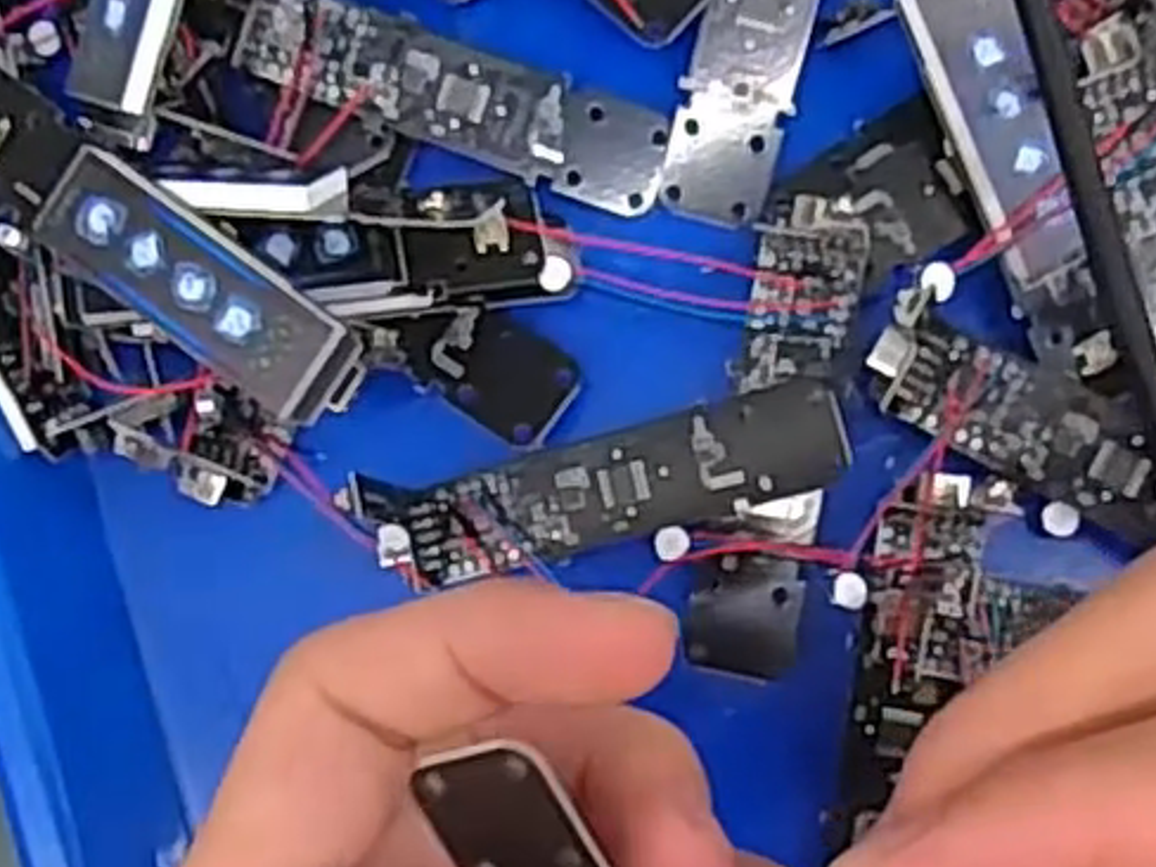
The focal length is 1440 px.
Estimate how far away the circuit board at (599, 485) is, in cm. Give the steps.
Endpoints: (372, 540), (848, 433)
Physical span: about 8.2 cm
Span in the image = sqrt((848 - 372)^2 + (540 - 433)^2) = 488 px
Depth = focal length * physical span / span in the image = 1440 * 8.2 / 488 = 24.2 cm
